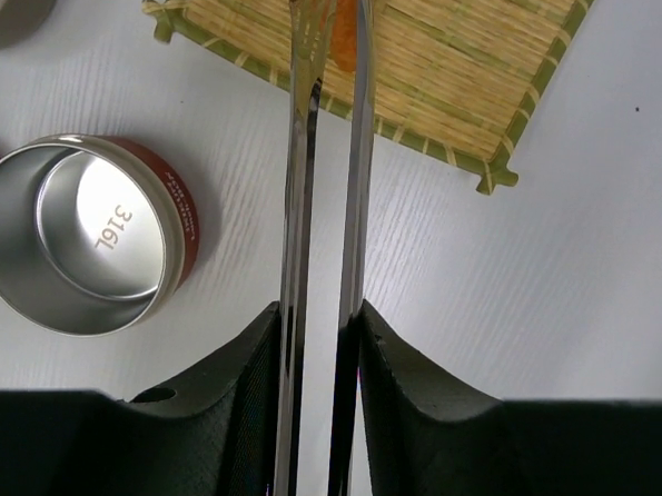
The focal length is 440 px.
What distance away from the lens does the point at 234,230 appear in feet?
0.94

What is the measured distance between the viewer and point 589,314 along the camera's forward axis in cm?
29.3

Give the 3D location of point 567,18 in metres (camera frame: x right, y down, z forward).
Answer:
(0.131, -0.127, 0.239)

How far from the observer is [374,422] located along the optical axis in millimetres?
94

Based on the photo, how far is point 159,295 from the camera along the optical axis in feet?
0.79

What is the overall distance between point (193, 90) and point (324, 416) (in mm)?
240

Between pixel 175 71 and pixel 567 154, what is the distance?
0.24 metres

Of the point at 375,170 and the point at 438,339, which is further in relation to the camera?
the point at 438,339

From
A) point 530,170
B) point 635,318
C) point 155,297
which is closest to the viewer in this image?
point 155,297

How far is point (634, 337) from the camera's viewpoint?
29.6 cm

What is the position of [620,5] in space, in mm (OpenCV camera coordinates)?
(162, -136, 242)

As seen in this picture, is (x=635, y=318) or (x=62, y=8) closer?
(x=62, y=8)

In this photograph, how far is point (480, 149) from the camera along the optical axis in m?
0.25

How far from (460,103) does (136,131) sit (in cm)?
19.7

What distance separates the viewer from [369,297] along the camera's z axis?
0.29 m

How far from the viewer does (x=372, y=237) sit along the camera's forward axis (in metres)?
0.28

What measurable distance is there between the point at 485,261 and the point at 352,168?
0.351 ft

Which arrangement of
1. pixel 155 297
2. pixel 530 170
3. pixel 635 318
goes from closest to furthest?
pixel 155 297 < pixel 530 170 < pixel 635 318

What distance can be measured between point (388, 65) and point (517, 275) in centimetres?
15.7

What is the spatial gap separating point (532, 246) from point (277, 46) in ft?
0.66

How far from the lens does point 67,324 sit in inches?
10.03

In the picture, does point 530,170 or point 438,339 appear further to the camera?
point 438,339

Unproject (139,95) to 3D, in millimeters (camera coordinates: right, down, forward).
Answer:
(-117, -94, 264)
